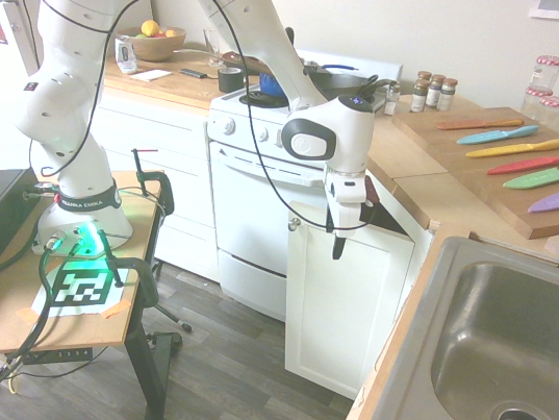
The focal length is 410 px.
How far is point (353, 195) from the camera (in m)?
0.80
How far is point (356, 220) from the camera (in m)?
0.83
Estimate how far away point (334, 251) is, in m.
0.94
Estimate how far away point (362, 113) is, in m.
0.75
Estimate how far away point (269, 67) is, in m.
0.81
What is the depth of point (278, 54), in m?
0.79
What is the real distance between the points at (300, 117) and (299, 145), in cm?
5.1
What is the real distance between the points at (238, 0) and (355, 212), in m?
0.42
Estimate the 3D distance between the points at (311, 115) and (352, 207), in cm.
19.4
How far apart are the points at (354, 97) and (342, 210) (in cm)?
21.3
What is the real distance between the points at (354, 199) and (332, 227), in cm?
20.8
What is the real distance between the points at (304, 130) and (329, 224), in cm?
29.3
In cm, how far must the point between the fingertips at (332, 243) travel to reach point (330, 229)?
4.1
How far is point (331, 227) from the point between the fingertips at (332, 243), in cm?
4.4
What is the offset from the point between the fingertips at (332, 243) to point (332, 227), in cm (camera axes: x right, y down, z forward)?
0.2, -3.9, 2.1
